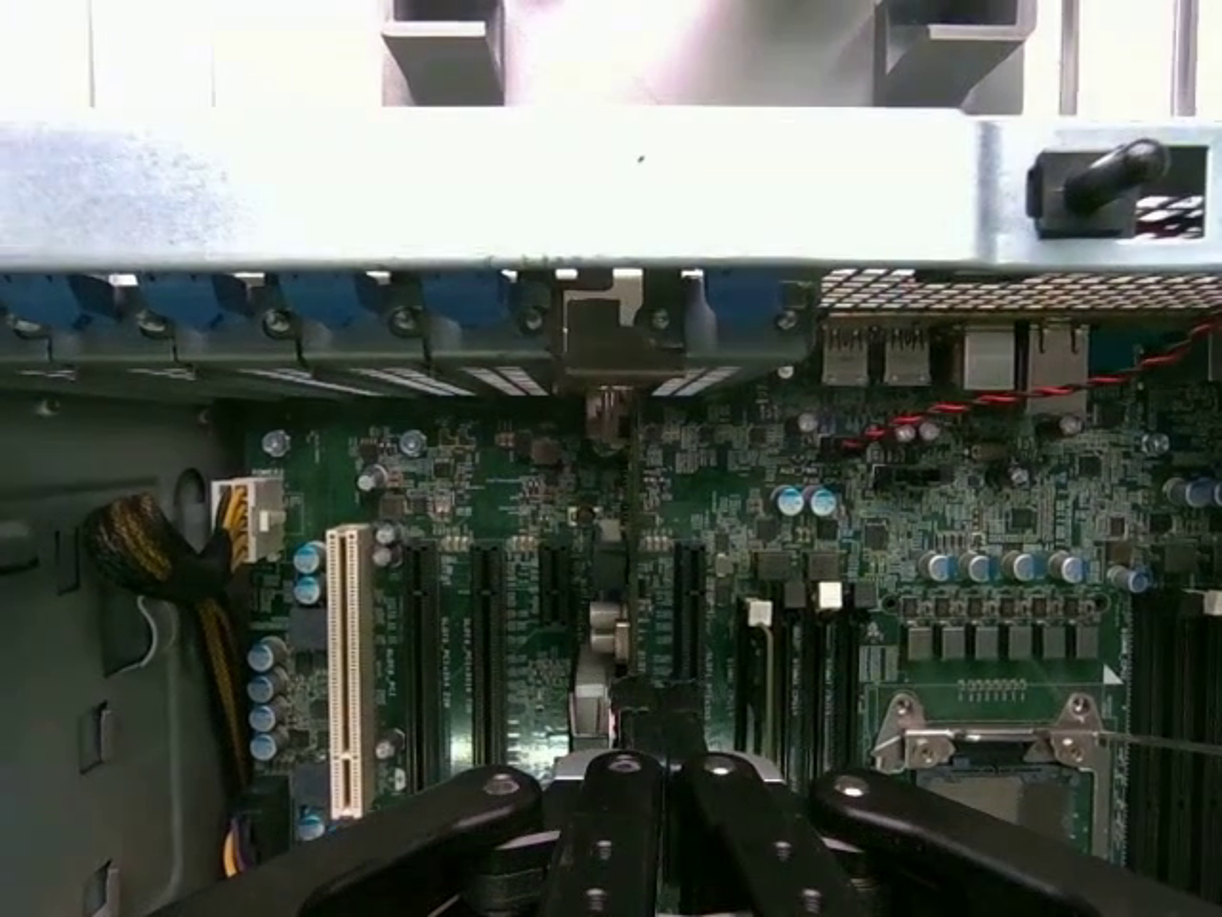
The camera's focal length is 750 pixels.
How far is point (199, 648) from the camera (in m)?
0.215
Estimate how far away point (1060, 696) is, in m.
0.233
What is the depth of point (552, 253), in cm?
7.9
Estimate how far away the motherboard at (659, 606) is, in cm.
23.4
